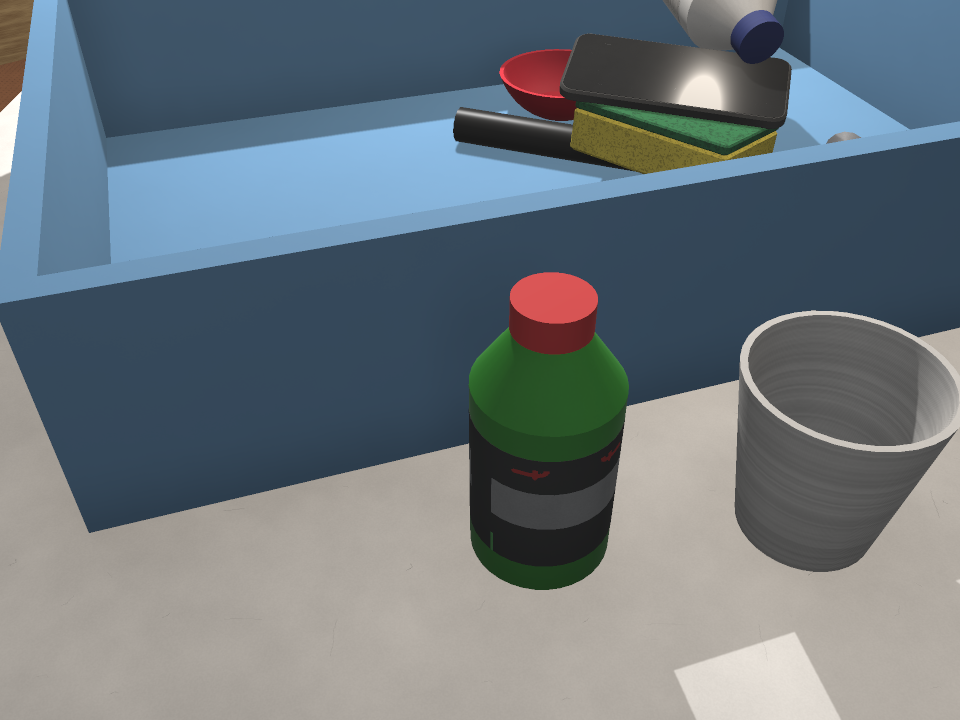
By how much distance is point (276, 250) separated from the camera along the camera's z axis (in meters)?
0.337

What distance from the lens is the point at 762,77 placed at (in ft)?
1.884

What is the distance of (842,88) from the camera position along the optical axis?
74.0 cm

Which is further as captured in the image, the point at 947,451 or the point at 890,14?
the point at 890,14

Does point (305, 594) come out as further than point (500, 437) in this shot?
Yes

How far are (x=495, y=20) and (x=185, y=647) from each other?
0.540 meters

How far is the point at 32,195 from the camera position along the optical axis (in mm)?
368

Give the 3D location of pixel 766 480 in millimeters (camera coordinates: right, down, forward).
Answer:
(110, 46, 349)

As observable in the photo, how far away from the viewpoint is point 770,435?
0.332 metres

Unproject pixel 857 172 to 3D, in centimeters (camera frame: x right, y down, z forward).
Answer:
(16.7, -8.3, 40.2)

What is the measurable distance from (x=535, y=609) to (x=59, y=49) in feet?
1.343

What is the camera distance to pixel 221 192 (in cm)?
60.8

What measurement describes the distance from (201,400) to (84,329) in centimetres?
5.5

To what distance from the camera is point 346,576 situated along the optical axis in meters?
0.369

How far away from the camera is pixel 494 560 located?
0.364 meters

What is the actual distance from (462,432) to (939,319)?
26.9 cm

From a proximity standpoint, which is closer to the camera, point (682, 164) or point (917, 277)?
point (917, 277)
